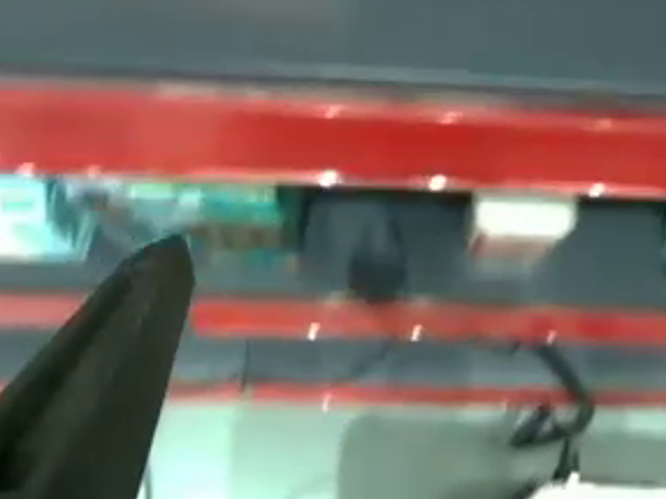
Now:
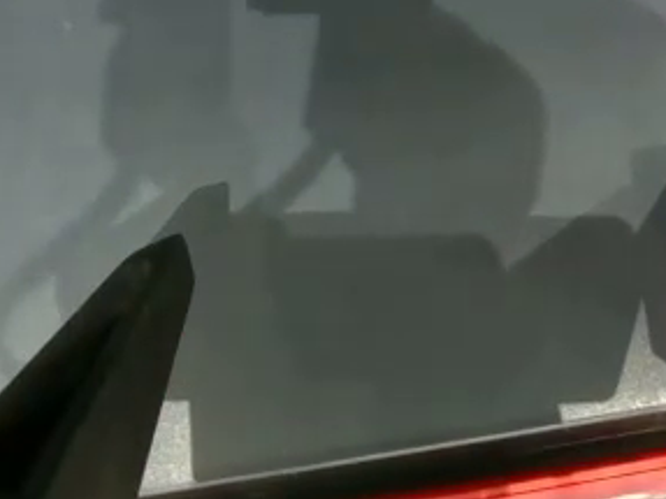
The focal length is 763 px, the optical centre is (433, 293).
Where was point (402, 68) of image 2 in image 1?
out of view
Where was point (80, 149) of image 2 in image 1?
out of view
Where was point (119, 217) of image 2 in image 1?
out of view
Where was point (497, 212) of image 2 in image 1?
out of view
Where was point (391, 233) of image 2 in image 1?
out of view
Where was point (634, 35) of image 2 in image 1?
out of view
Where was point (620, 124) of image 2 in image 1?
out of view
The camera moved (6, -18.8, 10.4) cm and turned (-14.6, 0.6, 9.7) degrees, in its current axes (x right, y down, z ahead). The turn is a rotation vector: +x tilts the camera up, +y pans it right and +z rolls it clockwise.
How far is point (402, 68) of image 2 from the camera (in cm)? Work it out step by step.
Same point in image 1: out of view, so can't triangulate
Depth by eye ≈ 15.8 cm
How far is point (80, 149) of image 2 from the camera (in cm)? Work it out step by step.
Same point in image 1: out of view, so can't triangulate
Depth by eye ≈ 15.3 cm
